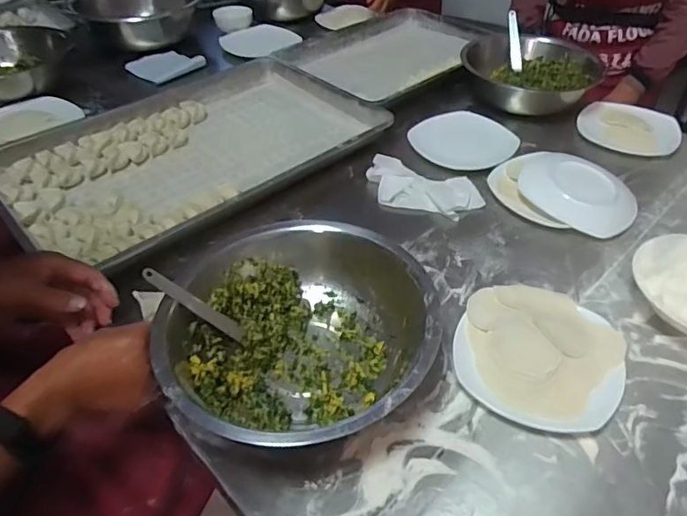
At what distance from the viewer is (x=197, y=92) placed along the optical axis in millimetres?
1030

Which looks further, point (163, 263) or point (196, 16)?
point (196, 16)

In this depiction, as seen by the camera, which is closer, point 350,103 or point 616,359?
point 616,359

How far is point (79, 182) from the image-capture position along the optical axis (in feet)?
2.78

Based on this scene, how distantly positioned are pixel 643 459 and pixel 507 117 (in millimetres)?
739

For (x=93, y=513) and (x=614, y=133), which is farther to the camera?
(x=614, y=133)

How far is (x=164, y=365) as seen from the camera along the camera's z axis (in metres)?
0.50

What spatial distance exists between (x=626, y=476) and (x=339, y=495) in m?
0.27

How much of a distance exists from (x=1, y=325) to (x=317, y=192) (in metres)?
0.45

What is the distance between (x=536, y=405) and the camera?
1.714ft

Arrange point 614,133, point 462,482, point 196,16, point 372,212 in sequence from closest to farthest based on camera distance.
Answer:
1. point 462,482
2. point 372,212
3. point 614,133
4. point 196,16

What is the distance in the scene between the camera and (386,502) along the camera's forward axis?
474mm

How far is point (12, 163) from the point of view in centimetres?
84.2

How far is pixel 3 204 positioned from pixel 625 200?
904 mm

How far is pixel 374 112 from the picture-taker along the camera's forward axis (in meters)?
0.93

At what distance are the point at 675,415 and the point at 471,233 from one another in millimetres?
348

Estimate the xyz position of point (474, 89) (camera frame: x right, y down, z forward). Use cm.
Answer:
(27.7, -35.6, 104.8)

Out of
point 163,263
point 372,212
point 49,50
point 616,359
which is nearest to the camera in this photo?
point 616,359

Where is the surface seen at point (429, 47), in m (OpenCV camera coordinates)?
(0.242, -0.585, 1.386)

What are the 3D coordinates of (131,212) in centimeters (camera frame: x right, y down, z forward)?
(-31.0, -6.9, 78.4)

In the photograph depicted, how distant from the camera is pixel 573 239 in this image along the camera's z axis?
2.387 feet

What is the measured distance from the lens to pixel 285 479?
500 millimetres

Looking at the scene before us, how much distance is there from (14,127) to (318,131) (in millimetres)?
501
